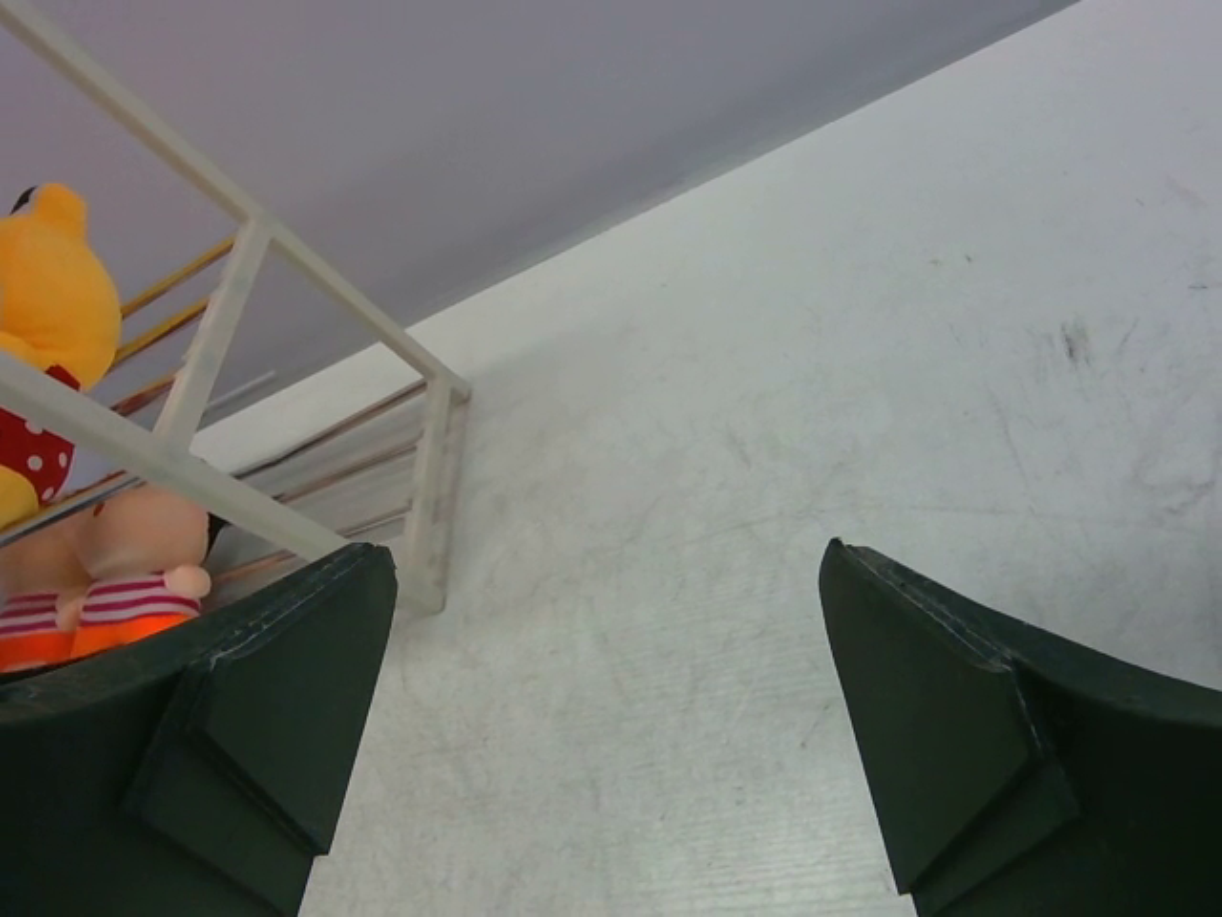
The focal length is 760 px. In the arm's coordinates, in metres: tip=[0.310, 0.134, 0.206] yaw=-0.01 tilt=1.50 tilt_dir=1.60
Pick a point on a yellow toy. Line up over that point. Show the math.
Yellow toy: at (62, 319)
Spot straight below the gripper: (885, 769)
Error right in the picture: about -0.325 m
Error up in the picture: about 0.221 m
Picture right, in the arm's axes = (cos(yaw), sin(yaw)) = (cos(-0.01), sin(-0.01)) = (1.000, -0.010)
Picture up, in the arm's axes = (-sin(yaw), cos(yaw)) = (0.010, 1.000)
Move = error right * picture right + error up * picture up = -0.325 * (1.000, -0.010) + 0.221 * (0.010, 1.000) = (-0.323, 0.224) m
New position = tip + move = (0.310, 0.134) + (-0.323, 0.224) = (-0.013, 0.358) m
Length of the move = sqrt((-0.323)^2 + 0.224^2) = 0.393 m
Lined up already (within 0.02 m)? 0.393 >= 0.02, so no
